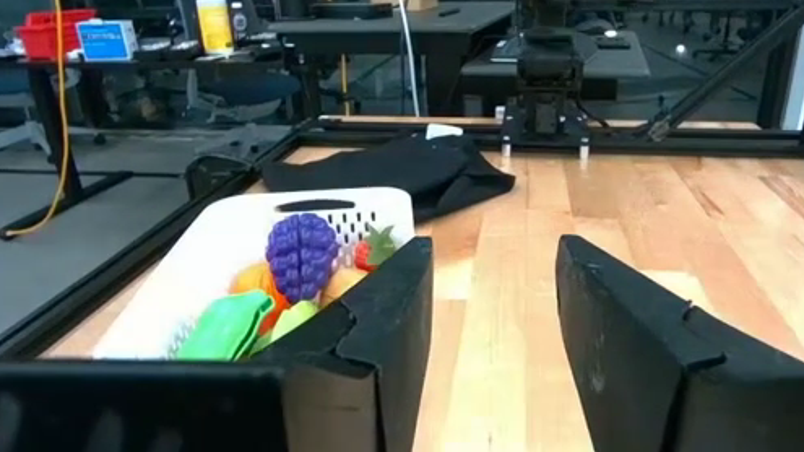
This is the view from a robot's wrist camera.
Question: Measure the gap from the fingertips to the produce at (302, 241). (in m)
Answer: 0.286 m.

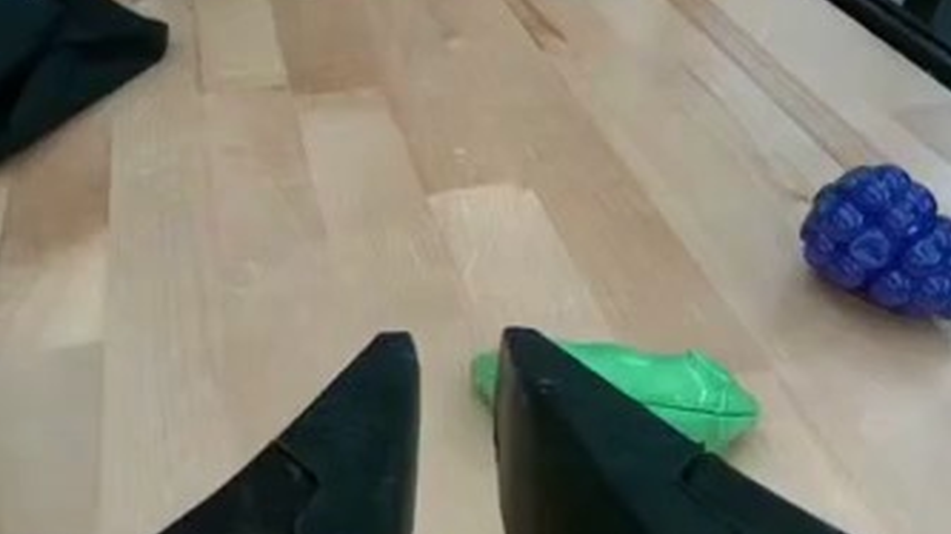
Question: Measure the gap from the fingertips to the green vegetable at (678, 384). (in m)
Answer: 0.203 m.

